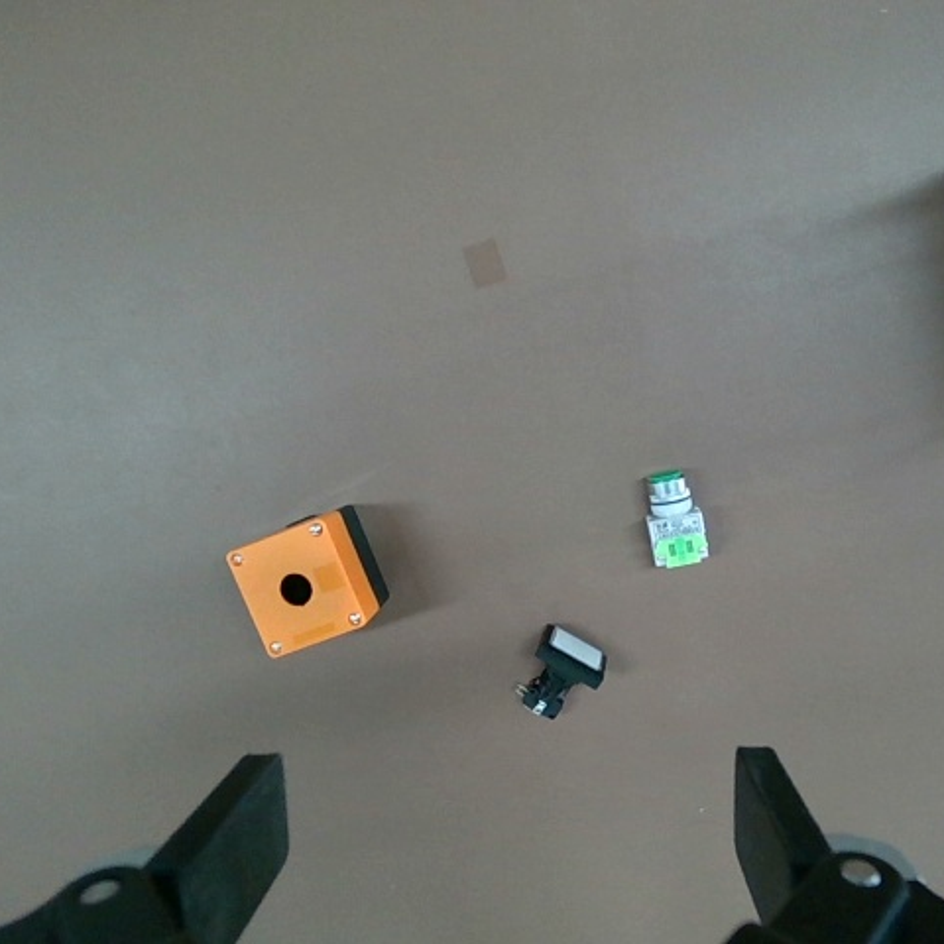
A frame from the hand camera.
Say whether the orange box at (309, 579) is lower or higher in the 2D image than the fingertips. higher
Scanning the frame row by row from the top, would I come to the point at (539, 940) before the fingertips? no
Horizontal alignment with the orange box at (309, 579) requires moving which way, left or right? left
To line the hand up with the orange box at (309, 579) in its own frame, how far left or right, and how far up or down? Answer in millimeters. 155 to the left / 31 down
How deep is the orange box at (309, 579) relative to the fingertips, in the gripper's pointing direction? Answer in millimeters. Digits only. 330
